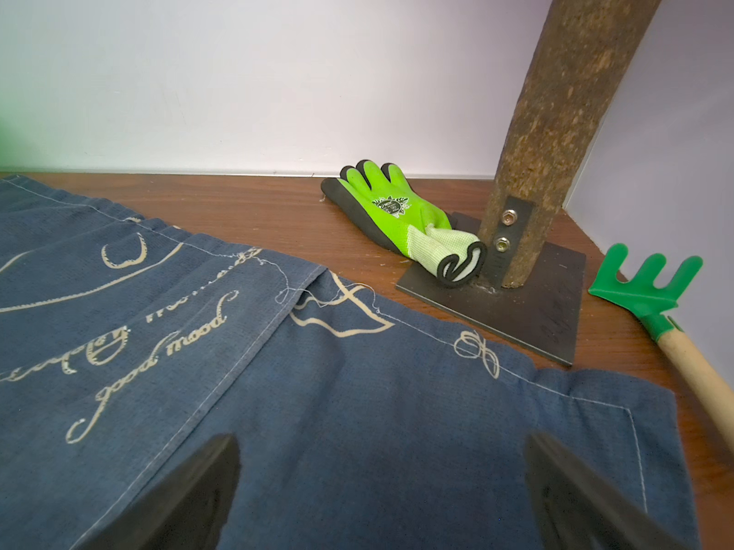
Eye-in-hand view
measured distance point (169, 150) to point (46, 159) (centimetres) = 18
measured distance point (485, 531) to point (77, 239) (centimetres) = 42
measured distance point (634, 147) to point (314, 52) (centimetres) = 39
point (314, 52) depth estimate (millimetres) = 376
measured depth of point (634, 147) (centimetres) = 36
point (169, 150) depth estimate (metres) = 0.44
